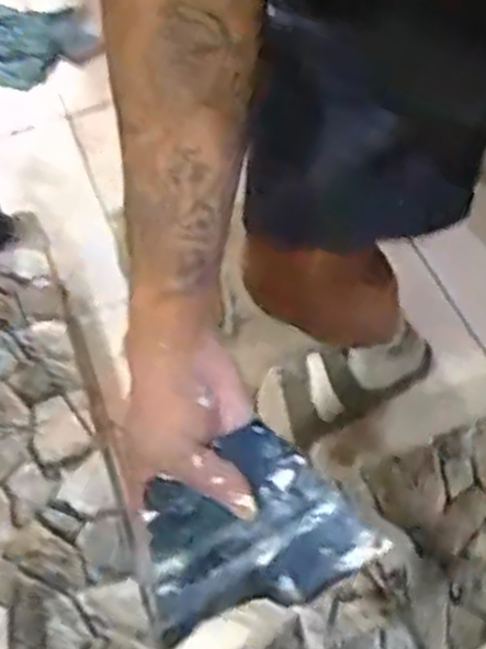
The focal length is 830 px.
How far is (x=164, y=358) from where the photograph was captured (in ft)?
1.473

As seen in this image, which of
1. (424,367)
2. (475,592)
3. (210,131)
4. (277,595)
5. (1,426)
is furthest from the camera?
(424,367)

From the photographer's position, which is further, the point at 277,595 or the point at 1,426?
the point at 1,426

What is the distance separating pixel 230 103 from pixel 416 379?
2.418ft

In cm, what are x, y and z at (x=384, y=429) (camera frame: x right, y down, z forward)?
(17.7, 12.5, 107.9)

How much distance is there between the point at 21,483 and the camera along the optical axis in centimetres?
87.2

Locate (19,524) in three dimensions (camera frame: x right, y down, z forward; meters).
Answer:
(-0.220, 0.189, 0.849)

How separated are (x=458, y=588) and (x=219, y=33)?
1.967 ft

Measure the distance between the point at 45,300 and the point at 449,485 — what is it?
50.0 centimetres

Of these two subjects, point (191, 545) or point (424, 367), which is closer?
point (191, 545)

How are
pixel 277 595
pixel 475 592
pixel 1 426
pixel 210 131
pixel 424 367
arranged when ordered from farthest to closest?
pixel 424 367
pixel 1 426
pixel 475 592
pixel 277 595
pixel 210 131

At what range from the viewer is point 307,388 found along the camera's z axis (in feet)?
3.527

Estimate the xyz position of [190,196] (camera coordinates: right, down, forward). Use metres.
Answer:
(-0.028, -0.070, 0.440)

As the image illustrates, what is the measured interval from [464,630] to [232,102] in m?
0.568

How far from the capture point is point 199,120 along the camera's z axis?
422mm

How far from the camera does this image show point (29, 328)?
974 mm

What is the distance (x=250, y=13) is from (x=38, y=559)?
603 millimetres

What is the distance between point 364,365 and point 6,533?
427mm

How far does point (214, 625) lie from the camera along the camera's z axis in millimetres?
447

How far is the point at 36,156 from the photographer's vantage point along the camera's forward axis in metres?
1.382

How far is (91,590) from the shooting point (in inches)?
32.31

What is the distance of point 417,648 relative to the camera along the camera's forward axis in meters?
0.782
